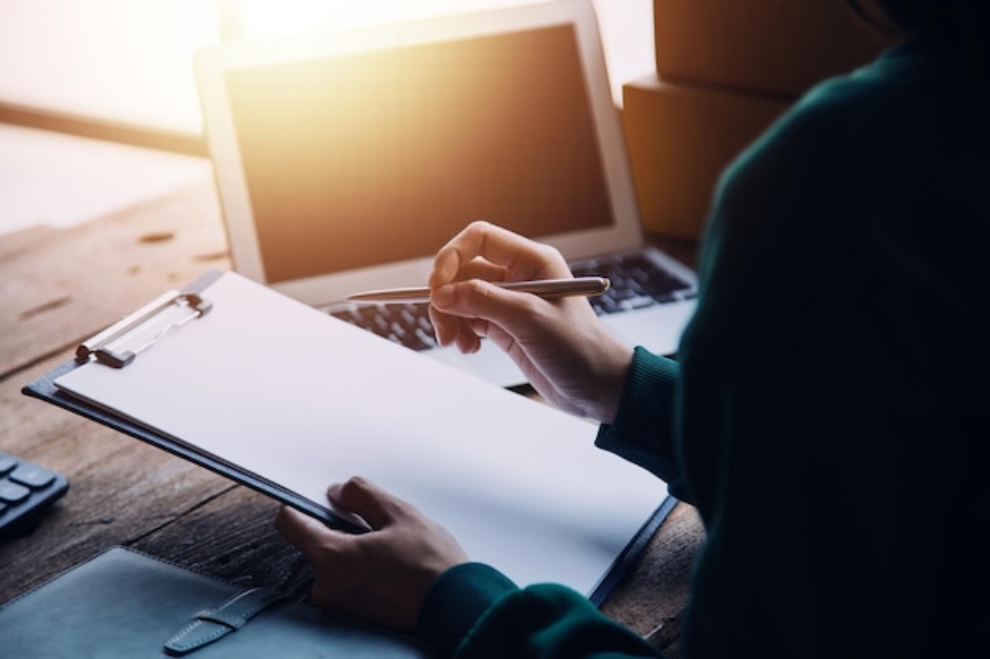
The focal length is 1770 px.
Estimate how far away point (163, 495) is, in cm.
95.7
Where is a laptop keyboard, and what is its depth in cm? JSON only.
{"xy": [620, 296], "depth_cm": 115.3}
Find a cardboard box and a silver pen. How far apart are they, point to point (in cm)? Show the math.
Cardboard box: at (687, 146), depth ≈ 123.7 cm
Silver pen: at (521, 286), depth ≈ 94.0 cm
Difference across the image ≈ 16.0 cm
Depth difference = 123.7 − 94.0 = 29.7 cm
Straight-line distance = √(difference across the image² + depth difference²) = √(16.0² + 29.7²) = 33.7 cm
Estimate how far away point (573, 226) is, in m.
1.210
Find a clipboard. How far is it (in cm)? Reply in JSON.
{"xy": [413, 470], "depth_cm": 90.4}
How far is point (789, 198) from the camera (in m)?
0.648
